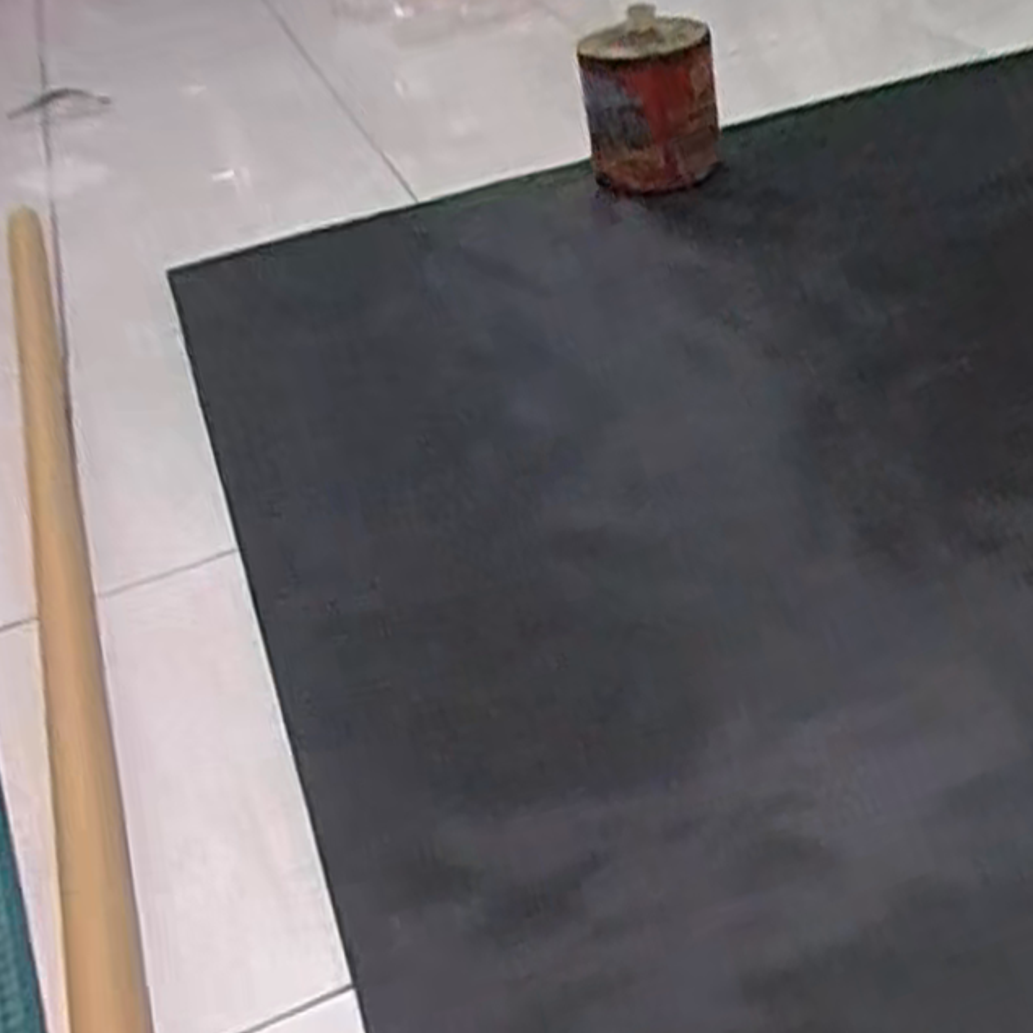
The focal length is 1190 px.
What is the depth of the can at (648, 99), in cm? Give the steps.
Edges: (646, 4), (646, 195)
Physical size ≈ 21.4 cm
Size in the image = 195 − 4 = 191 px
Depth = focal length × physical size / size in the image = 1190 × 21.4 / 191 = 133.3 cm
